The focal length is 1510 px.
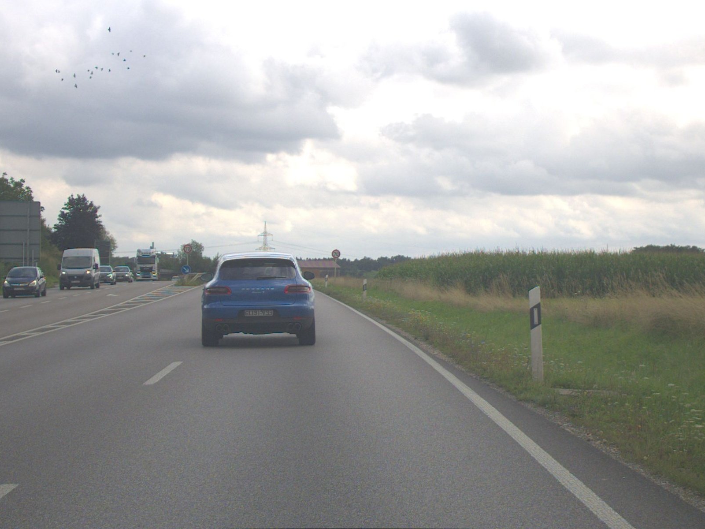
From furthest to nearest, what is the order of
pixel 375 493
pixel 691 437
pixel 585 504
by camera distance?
pixel 691 437 → pixel 375 493 → pixel 585 504

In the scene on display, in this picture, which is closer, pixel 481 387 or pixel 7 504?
pixel 7 504

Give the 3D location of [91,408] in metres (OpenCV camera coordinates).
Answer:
(-2.56, 1.40, 14.79)

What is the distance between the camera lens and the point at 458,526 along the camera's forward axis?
26.7 feet

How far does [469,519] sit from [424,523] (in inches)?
11.0

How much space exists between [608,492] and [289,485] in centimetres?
198

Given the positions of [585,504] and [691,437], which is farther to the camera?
[691,437]

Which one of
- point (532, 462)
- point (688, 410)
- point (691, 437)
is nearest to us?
point (532, 462)

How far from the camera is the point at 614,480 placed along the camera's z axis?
973cm

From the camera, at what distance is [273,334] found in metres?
24.7

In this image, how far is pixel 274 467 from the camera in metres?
10.3

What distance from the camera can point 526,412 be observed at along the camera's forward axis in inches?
542

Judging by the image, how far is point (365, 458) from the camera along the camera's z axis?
35.2ft

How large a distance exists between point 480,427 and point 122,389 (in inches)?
219

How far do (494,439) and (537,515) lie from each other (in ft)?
10.9

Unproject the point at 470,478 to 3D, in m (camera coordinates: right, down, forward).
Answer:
(0.77, 1.39, 9.86)

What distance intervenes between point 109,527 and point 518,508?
232 centimetres

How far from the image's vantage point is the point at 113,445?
11.7 meters

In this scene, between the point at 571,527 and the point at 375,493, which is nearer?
the point at 571,527

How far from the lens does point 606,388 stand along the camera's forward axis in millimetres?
16354

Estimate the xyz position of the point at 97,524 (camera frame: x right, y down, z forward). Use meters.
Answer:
(-1.40, 1.42, 8.28)

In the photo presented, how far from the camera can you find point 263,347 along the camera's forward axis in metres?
24.7

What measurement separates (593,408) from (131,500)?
6.04 m
